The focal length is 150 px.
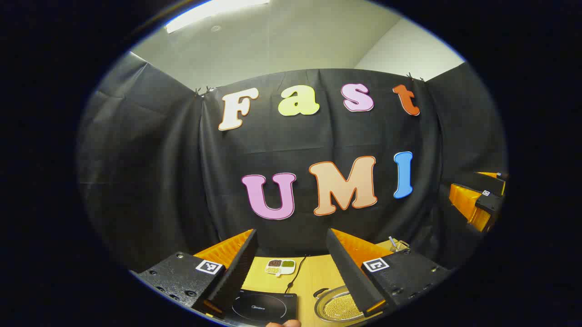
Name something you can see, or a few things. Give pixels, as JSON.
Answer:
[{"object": "pot", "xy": [338, 307]}, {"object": "short dark handle", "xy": [320, 291]}, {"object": "black induction cooktop", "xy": [263, 307]}]

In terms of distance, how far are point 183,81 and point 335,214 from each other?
9.297 feet

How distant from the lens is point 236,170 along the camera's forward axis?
821 mm

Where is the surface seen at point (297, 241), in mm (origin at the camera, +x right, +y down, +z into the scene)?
(39, 507, 735)

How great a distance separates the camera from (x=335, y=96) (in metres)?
0.751

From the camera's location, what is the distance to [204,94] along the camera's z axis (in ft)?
3.125

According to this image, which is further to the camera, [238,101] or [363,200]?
[238,101]

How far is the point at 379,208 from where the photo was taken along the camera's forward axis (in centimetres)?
65.9

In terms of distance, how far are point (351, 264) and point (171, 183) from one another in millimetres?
815

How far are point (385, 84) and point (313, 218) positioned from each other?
3.622ft

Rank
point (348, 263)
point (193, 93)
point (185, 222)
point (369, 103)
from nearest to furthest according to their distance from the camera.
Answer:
point (348, 263), point (185, 222), point (369, 103), point (193, 93)

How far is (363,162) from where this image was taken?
678 mm

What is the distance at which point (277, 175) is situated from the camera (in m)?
0.770

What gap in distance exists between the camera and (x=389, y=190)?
0.656 meters

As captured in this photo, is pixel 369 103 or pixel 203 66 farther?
pixel 203 66

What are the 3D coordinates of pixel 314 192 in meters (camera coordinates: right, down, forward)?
(0.125, 0.164, 0.733)

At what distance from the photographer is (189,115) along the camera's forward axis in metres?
0.790

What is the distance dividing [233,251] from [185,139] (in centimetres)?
92.8
